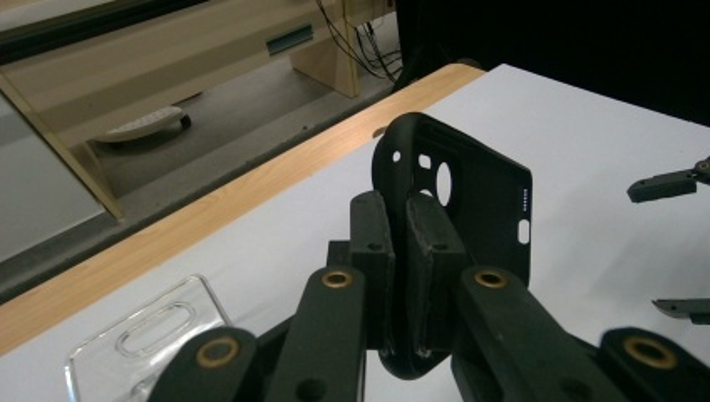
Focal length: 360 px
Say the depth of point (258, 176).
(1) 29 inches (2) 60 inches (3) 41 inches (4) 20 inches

4

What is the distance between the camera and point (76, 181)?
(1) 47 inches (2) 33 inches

1

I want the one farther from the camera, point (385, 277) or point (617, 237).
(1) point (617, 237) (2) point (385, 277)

1

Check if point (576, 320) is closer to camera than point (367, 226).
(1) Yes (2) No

2

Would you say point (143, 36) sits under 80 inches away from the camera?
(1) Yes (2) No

1

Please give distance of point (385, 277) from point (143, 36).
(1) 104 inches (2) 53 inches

2

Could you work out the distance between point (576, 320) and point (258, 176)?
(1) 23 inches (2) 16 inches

2

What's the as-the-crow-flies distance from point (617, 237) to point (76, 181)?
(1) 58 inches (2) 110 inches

1

